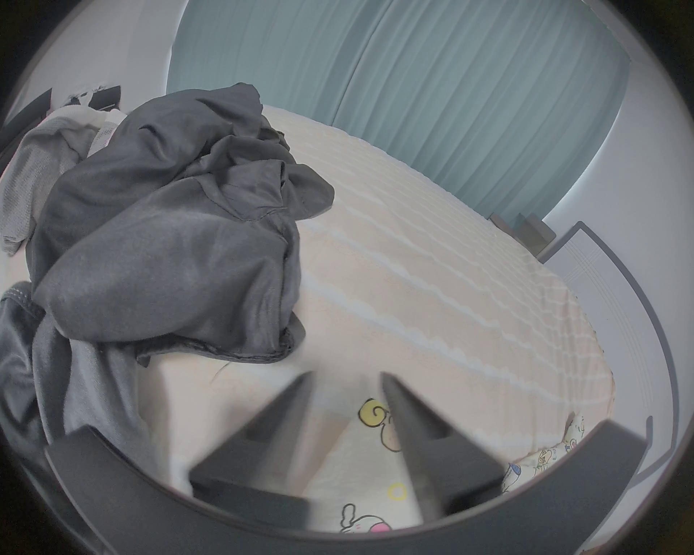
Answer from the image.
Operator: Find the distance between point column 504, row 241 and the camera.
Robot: 67.5 cm
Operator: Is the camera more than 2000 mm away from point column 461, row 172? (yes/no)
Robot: no
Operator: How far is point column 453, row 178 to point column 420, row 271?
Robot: 123.9 cm
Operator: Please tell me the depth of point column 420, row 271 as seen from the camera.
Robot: 23.2 cm
